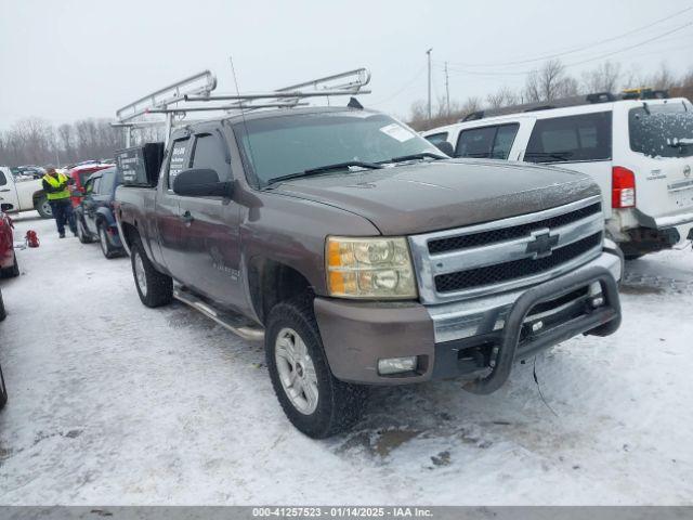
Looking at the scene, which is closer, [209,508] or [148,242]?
[209,508]

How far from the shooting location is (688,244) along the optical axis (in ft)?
20.6

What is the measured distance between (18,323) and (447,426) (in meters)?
5.34

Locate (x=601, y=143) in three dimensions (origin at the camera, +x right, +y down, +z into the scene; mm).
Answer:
(2620, -1196, 5516)

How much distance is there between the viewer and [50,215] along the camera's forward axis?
19.1m

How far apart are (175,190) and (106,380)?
180 centimetres

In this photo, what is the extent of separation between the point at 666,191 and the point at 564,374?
273 cm

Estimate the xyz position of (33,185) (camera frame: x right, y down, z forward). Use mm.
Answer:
(-10821, -2560, 18531)

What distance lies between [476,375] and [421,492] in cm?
67

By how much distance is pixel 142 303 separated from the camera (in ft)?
21.8

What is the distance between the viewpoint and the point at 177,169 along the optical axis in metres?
4.77

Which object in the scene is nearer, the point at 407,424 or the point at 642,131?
the point at 407,424

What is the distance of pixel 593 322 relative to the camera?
2.93m

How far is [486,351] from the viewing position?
2.70 m

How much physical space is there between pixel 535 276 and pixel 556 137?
3.84 metres

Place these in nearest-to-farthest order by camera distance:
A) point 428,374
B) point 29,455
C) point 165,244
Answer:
point 428,374
point 29,455
point 165,244

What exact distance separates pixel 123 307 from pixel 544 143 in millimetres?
5371

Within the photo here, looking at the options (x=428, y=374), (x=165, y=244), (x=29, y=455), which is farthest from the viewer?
(x=165, y=244)

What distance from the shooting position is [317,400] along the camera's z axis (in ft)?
9.93

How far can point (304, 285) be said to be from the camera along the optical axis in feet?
10.6

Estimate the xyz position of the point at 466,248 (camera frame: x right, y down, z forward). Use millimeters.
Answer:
(581, -55, 2605)

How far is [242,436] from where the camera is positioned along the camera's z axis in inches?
130

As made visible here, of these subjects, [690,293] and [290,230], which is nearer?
[290,230]
